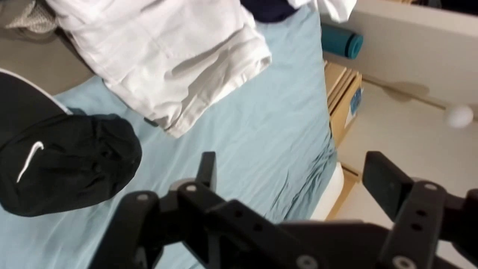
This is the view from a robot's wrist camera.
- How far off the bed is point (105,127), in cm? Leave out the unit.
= 3.5
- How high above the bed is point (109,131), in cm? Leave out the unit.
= 3.8
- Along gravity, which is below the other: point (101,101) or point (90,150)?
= point (101,101)
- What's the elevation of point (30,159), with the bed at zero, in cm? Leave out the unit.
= 5.1
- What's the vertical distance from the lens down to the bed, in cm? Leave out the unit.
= 37.9
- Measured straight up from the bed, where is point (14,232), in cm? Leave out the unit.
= 0.0
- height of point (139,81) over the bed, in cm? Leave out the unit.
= 1.6
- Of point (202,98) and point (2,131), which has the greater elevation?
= point (202,98)
